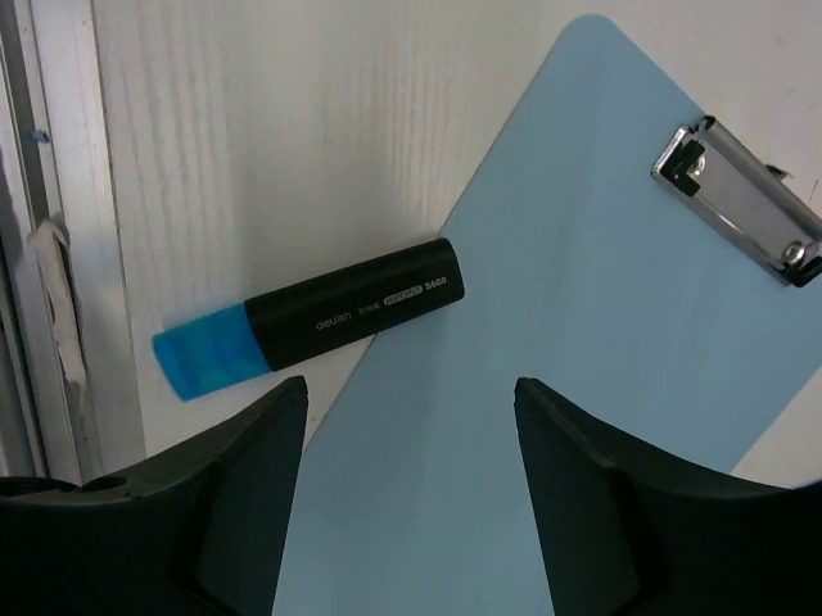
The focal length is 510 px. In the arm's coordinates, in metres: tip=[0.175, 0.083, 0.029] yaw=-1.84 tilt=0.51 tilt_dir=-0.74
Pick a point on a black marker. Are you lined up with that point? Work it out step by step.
Black marker: pixel (280, 327)
Spot straight below the gripper: (385, 337)
Error right in the image ≈ -0.035 m
Error up in the image ≈ 0.010 m
Image right, in the arm's axes = (cos(yaw), sin(yaw)) = (cos(-1.84), sin(-1.84)) = (-0.266, -0.964)
Image up, in the arm's axes = (-sin(yaw), cos(yaw)) = (0.964, -0.266)
Move = error right × image right + error up × image up = -0.035 × (-0.266, -0.964) + 0.010 × (0.964, -0.266) = (0.019, 0.031) m
Goal = tip + move = (0.175, 0.083) + (0.019, 0.031) = (0.194, 0.114) m
Distance to move = √(0.019² + 0.031²) = 0.036 m
Lined up (within 0.02 m)? 0.036 ≥ 0.02, so no
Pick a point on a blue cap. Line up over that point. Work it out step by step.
Blue cap: pixel (209, 353)
Spot straight below the gripper: (385, 337)
Error right in the image ≈ -0.058 m
Error up in the image ≈ 0.004 m
Image right, in the arm's axes = (cos(yaw), sin(yaw)) = (cos(-1.84), sin(-1.84)) = (-0.266, -0.964)
Image up, in the arm's axes = (-sin(yaw), cos(yaw)) = (0.964, -0.266)
Move = error right × image right + error up × image up = -0.058 × (-0.266, -0.964) + 0.004 × (0.964, -0.266) = (0.019, 0.055) m
Goal = tip + move = (0.175, 0.083) + (0.019, 0.055) = (0.194, 0.138) m
Distance to move = √(0.019² + 0.055²) = 0.058 m
Lined up before moving (within 0.02 m)? 0.058 ≥ 0.02, so no
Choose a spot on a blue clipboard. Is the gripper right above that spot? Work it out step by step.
Blue clipboard: pixel (604, 294)
Spot straight below the gripper: (385, 337)
Error right in the image ≈ 0.094 m
Error up in the image ≈ 0.004 m
Image right, in the arm's axes = (cos(yaw), sin(yaw)) = (cos(-1.84), sin(-1.84)) = (-0.266, -0.964)
Image up, in the arm's axes = (-sin(yaw), cos(yaw)) = (0.964, -0.266)
Move = error right × image right + error up × image up = 0.094 × (-0.266, -0.964) + 0.004 × (0.964, -0.266) = (-0.021, -0.092) m
Goal = tip + move = (0.175, 0.083) + (-0.021, -0.092) = (0.154, -0.009) m
Distance to move = √((-0.021)² + (-0.092)²) = 0.094 m
Lined up (within 0.02 m)? 0.094 ≥ 0.02, so no
